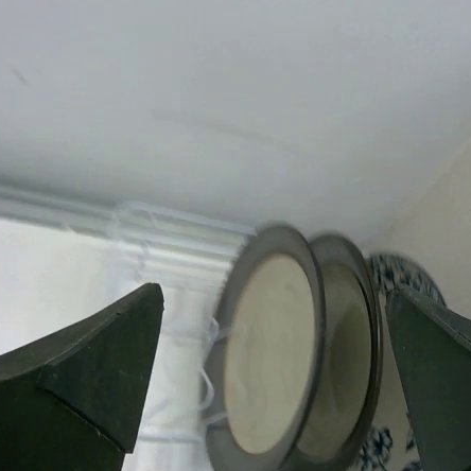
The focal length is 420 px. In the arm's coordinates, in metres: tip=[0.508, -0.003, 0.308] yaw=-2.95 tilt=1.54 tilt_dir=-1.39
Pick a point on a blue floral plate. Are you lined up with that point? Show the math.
Blue floral plate: pixel (387, 458)
Going straight down, the gripper lands at: (143, 463)
Error right in the picture ≈ 0.194 m
Error up in the picture ≈ -0.002 m
Picture right, in the arm's axes = (cos(yaw), sin(yaw)) = (cos(-2.95), sin(-2.95)) = (-0.982, -0.190)
Picture up, in the arm's axes = (-sin(yaw), cos(yaw)) = (0.190, -0.982)
Move = error right * picture right + error up * picture up = 0.194 * (-0.982, -0.190) + (-0.002) * (0.190, -0.982) = (-0.191, -0.035) m
Target = tip + move = (0.508, -0.003) + (-0.191, -0.035) = (0.317, -0.038) m
Length of the move = sqrt((-0.191)^2 + (-0.035)^2) = 0.194 m
Lined up (within 0.02 m)? 0.194 >= 0.02, so no
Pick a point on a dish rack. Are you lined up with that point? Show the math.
Dish rack: pixel (182, 251)
Going straight down, the gripper lands at: (143, 463)
Error right in the picture ≈ 0.002 m
Error up in the picture ≈ 0.238 m
Picture right, in the arm's axes = (cos(yaw), sin(yaw)) = (cos(-2.95), sin(-2.95)) = (-0.982, -0.190)
Picture up, in the arm's axes = (-sin(yaw), cos(yaw)) = (0.190, -0.982)
Move = error right * picture right + error up * picture up = 0.002 * (-0.982, -0.190) + 0.238 * (0.190, -0.982) = (0.043, -0.234) m
Target = tip + move = (0.508, -0.003) + (0.043, -0.234) = (0.551, -0.237) m
Length of the move = sqrt(0.043^2 + (-0.234)^2) = 0.238 m
Lined up (within 0.02 m)? 0.238 >= 0.02, so no
